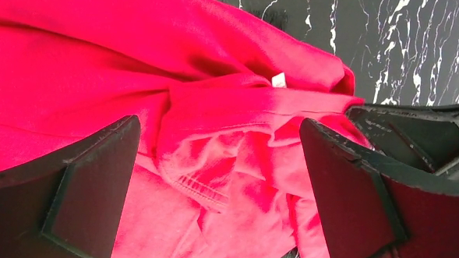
Prompt: how far left or right do the fingers have to go to be in line with the crimson cloth at (72, 58)
Round it.
Response: left: 8 cm

Prompt: How far forward until the jaws are level with the crimson cloth at (72, 58)? Round it.
Response: 4 cm

